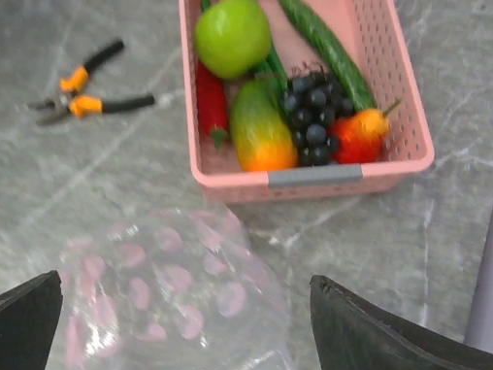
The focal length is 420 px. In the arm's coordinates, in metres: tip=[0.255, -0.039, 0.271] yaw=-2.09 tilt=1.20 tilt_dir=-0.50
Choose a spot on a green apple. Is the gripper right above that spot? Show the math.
Green apple: at (232, 31)
Where the gripper would land: (209, 341)
Offset right in the image ~ 0.027 m
Offset up in the image ~ 0.284 m
Image right, in the arm's axes = (cos(yaw), sin(yaw)) = (cos(-2.09), sin(-2.09)) = (-0.496, -0.868)
Image up, in the arm's axes = (-sin(yaw), cos(yaw)) = (0.868, -0.496)
Move = offset right * image right + offset up * image up = 0.027 * (-0.496, -0.868) + 0.284 * (0.868, -0.496) = (0.233, -0.164) m
New position = tip + move = (0.255, -0.039) + (0.233, -0.164) = (0.488, -0.203) m
Length of the move = sqrt(0.233**2 + (-0.164)**2) = 0.285 m
Lined up (within 0.02 m)? 0.285 >= 0.02, so no
